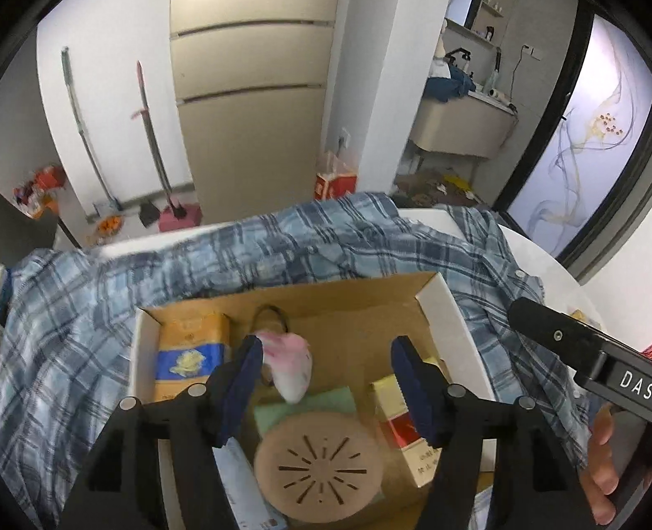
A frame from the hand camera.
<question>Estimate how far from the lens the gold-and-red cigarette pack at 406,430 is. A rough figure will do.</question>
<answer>Looks like 14 centimeters.</answer>
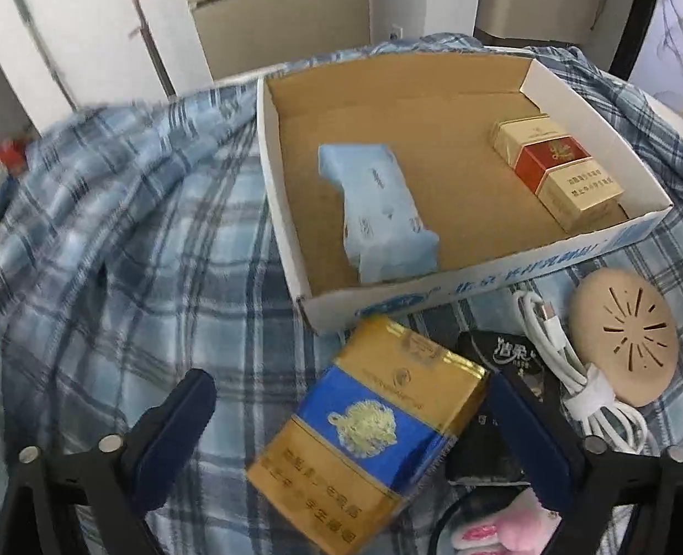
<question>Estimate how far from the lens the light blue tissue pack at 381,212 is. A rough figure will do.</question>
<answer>Looks like 15 centimeters.</answer>
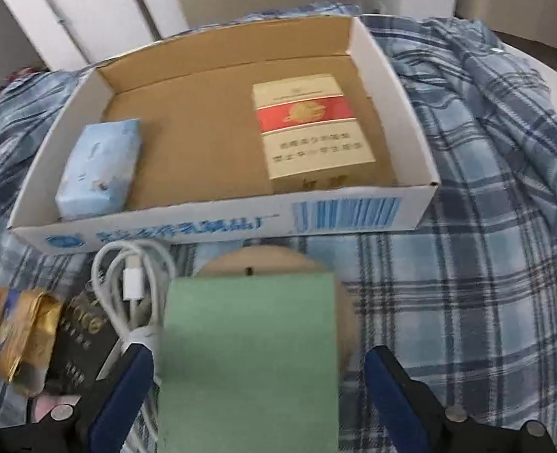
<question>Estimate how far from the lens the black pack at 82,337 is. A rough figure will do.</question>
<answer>Looks like 13 centimeters.</answer>
